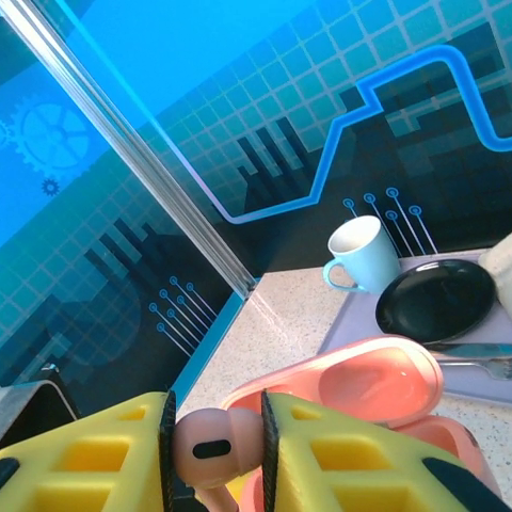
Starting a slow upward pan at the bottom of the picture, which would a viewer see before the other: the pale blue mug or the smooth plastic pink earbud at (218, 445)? the smooth plastic pink earbud
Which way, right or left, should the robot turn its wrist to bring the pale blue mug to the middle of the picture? right
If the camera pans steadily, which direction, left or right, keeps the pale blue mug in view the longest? right
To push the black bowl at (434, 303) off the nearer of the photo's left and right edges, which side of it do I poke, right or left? left
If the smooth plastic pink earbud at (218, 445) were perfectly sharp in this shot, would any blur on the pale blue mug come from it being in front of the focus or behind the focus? behind the focus
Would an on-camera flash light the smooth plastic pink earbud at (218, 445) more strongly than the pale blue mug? yes
